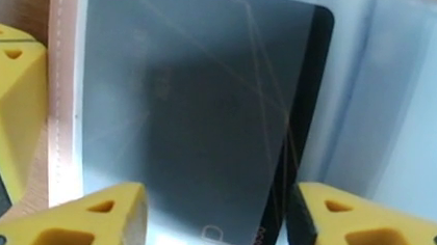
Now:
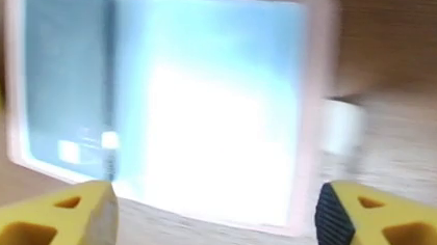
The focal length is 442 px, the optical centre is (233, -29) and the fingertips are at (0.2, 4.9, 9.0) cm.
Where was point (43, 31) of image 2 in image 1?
[131, 46]
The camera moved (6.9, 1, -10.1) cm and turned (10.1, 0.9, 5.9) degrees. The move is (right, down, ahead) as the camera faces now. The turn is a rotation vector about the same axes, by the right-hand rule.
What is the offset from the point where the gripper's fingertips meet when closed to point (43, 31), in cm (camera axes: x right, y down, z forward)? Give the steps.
In image 1: (131, 46)
Lens distortion: small
With the camera's turn undone = (131, 46) rotated by (-10.1, -0.9, -5.9) degrees = (131, 141)
Disparity in y = 141 - 31 = 110 px
Pixels from centre = 141 - (-29) = 170 px
Depth = (focal length * move down - pixels from centre * move ahead) / disparity = (442 * 1 - 170 * (-10.1)) / 110 = (442 - (-1717)) / 110 = 2159 / 110 = 19.6 cm
Right of the camera ≈ -9.2 cm
Down from the camera ≈ 2.9 cm
Offset = (right, down, depth) - fingertips = (-9.2, 2.9, 19.6) - (0.2, 4.9, 9.0) = (-9.4, -2.0, 10.6) cm
If I closed now, would that point be between the fingertips? no
